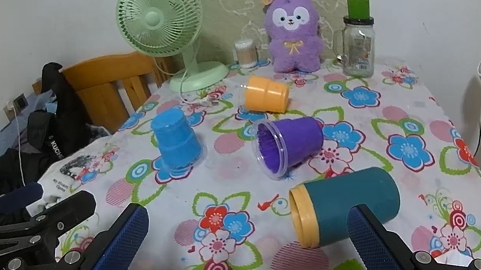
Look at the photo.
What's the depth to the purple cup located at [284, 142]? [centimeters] 27.6cm
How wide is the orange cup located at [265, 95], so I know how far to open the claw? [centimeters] 7.8cm
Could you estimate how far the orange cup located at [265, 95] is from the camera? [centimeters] 40.9cm
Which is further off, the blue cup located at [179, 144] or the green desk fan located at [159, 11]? the green desk fan
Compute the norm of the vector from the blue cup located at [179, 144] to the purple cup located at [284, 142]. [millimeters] 153mm
